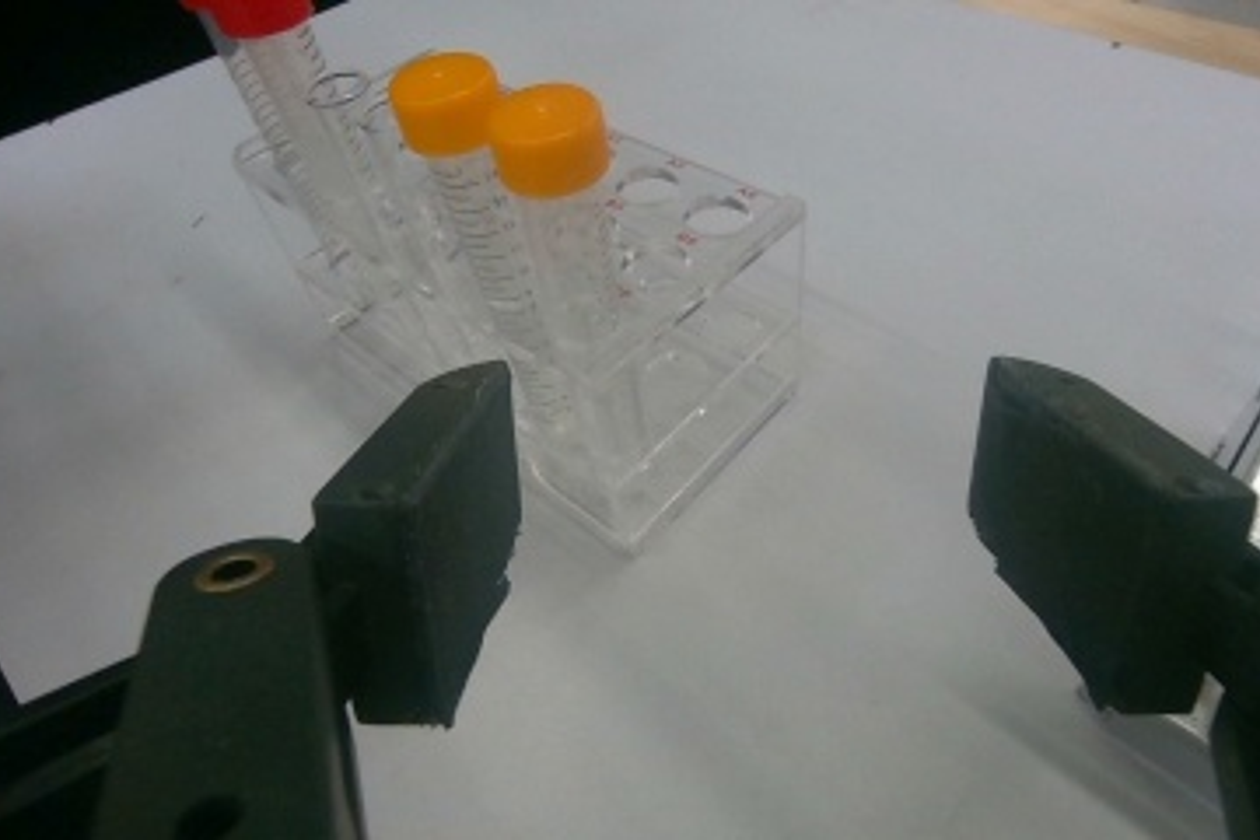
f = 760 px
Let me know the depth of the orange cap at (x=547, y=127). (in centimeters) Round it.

13 centimeters

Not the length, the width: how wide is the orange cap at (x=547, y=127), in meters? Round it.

0.02 meters

